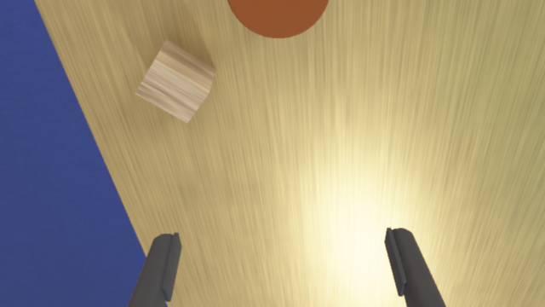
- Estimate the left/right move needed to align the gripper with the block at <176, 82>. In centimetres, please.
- Left: 6.7 cm
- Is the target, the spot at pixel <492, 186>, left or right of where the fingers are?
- Right
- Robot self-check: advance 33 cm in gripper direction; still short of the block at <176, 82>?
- Nope
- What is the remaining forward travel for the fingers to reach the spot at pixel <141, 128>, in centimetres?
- 20.5 cm
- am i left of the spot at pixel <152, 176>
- Nope
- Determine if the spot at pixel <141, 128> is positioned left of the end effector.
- Yep
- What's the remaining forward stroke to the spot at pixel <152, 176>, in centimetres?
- 20.6 cm
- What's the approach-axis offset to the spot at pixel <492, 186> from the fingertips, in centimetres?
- 18.9 cm
